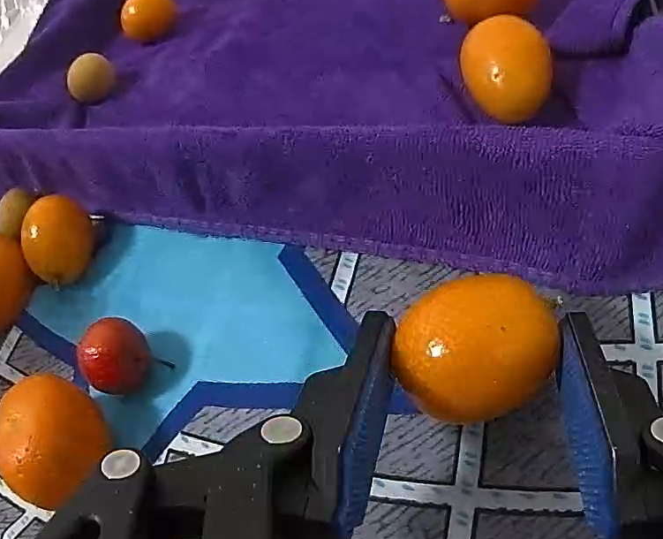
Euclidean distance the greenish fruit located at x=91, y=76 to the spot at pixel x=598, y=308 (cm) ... 25.4
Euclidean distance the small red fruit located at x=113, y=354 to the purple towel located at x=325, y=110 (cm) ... 11.8
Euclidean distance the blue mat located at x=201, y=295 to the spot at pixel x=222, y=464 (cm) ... 10.0
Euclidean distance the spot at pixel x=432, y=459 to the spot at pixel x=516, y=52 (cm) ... 12.4
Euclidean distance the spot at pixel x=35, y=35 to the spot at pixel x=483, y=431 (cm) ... 33.3
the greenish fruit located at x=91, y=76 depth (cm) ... 25.1
